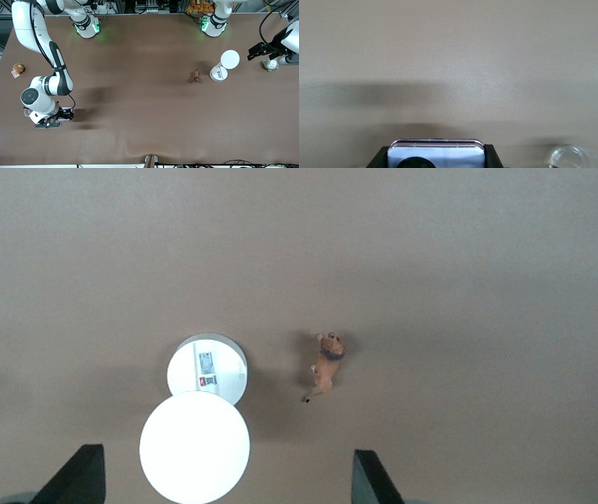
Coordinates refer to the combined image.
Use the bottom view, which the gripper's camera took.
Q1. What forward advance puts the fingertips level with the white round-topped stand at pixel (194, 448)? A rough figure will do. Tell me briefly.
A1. About 27cm, forward only.

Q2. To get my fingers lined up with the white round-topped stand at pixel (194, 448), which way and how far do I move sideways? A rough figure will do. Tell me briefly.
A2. It comes to 5cm to the left.

